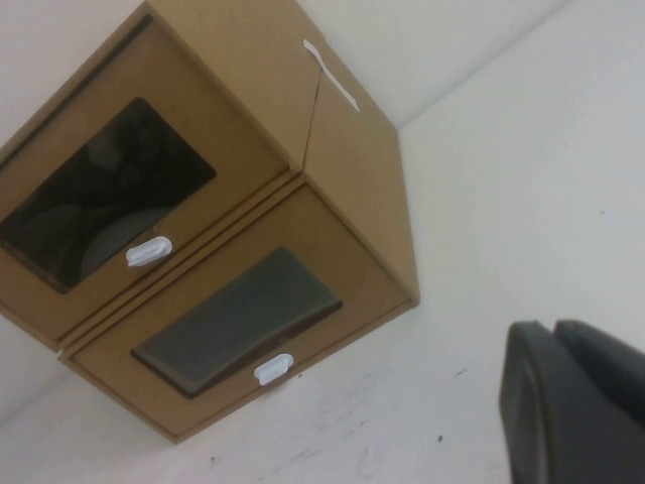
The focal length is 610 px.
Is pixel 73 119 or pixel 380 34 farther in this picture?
pixel 380 34

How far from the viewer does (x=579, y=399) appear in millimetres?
80

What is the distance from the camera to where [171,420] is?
0.564m

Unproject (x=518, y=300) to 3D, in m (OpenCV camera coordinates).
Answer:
(0.133, 0.034, 0.400)

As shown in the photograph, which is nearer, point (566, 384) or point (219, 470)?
point (566, 384)

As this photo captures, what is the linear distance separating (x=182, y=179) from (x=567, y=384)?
368 millimetres

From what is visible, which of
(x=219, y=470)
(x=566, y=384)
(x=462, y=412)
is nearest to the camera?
(x=566, y=384)

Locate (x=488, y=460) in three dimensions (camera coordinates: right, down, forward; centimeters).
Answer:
(9.4, 11.4, 33.1)

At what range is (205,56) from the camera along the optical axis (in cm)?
38.6

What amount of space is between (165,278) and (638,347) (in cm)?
32.1

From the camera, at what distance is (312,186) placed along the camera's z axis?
42.4cm

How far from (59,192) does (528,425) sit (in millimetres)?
416

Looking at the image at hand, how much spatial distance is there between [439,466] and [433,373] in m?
0.071

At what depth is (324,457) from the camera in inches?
16.80

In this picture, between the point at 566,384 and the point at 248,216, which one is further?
the point at 248,216

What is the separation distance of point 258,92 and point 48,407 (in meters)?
0.744

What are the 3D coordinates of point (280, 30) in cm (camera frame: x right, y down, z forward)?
(-3.1, -20.4, 57.2)

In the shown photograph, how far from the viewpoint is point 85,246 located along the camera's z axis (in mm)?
458

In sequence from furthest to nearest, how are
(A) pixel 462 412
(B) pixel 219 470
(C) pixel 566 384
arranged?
(B) pixel 219 470, (A) pixel 462 412, (C) pixel 566 384

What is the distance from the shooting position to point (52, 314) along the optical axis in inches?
19.43

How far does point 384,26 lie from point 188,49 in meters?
0.369

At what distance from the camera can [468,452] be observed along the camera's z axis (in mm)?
343

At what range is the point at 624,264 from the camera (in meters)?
0.360
